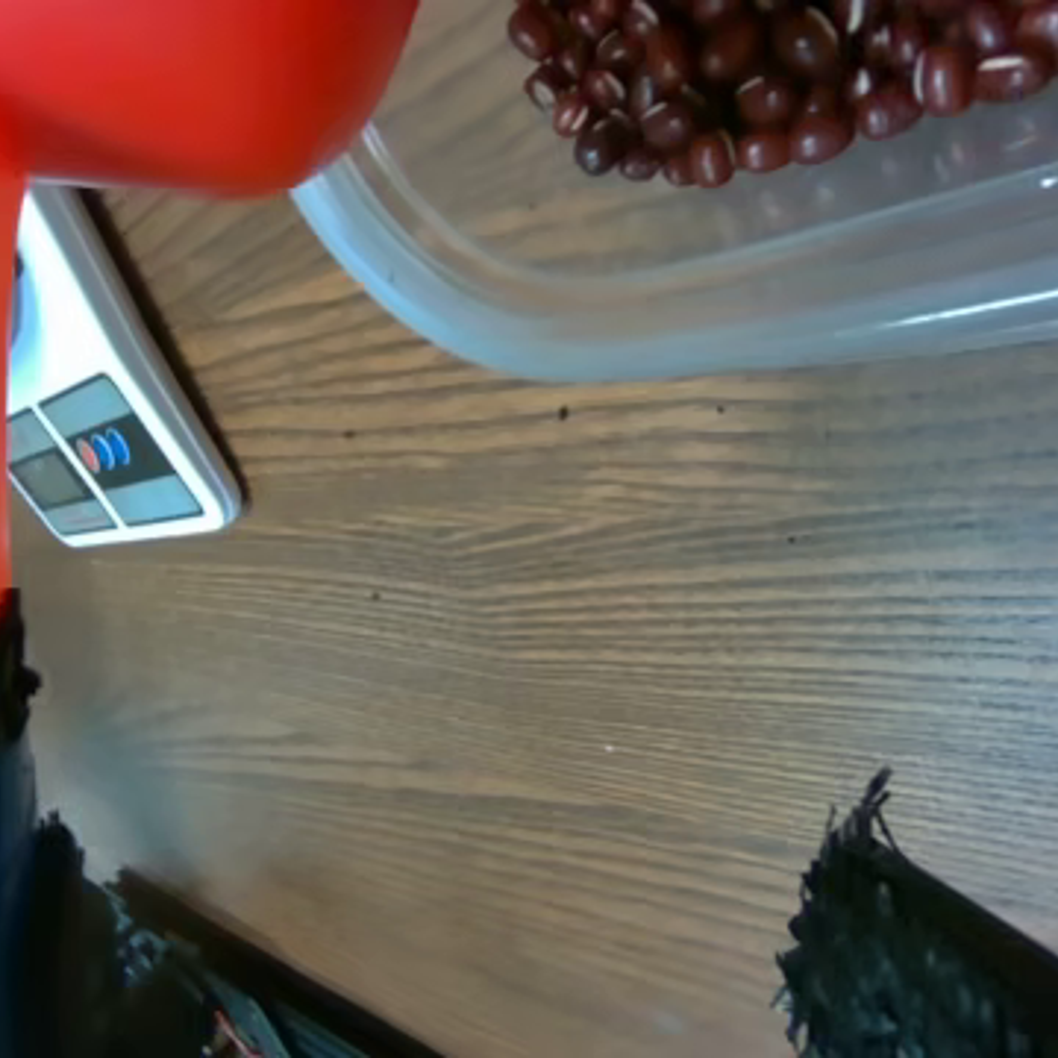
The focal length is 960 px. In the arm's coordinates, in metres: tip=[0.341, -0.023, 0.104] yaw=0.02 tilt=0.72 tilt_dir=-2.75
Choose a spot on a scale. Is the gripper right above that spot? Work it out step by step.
Scale: pixel (116, 465)
Spot straight below the gripper: (870, 414)
Offset right in the picture ~ -0.232 m
Offset up in the picture ~ -0.105 m
Picture right, in the arm's axes = (cos(yaw), sin(yaw)) = (cos(0.02), sin(0.02)) = (1.000, 0.020)
Picture up, in the arm's axes = (-sin(yaw), cos(yaw)) = (-0.020, 1.000)
Move = offset right * picture right + offset up * picture up = -0.232 * (1.000, 0.020) + (-0.105) * (-0.020, 1.000) = (-0.230, -0.110) m
New position = tip + move = (0.341, -0.023) + (-0.230, -0.110) = (0.111, -0.133) m
Length of the move = sqrt((-0.230)**2 + (-0.110)**2) = 0.255 m
Lined up (within 0.02 m)? 0.255 >= 0.02, so no
